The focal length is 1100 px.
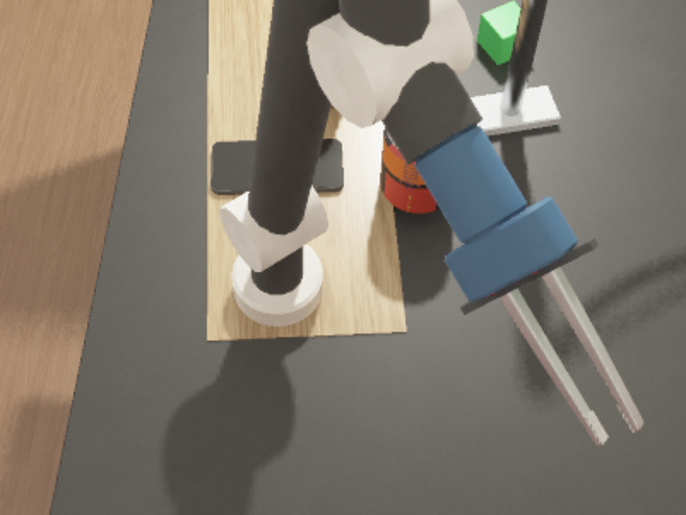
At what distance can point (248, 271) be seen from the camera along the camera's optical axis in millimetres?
1159

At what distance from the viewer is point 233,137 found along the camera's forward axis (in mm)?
1297

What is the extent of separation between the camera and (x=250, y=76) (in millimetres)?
1348

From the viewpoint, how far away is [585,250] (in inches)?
26.70

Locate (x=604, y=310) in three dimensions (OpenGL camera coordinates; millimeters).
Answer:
(278, -57, -1184)

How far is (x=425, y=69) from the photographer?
2.256ft

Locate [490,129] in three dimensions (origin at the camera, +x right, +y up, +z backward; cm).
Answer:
(17.2, 15.0, -129.4)

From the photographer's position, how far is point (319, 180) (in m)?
1.256

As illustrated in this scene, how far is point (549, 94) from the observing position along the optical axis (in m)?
1.321

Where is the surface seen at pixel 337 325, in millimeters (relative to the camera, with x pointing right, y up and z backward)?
(-6, -73, -1167)

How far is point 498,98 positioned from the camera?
1318 mm

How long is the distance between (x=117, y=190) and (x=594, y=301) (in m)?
0.547

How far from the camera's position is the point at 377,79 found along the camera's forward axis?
67.3 centimetres
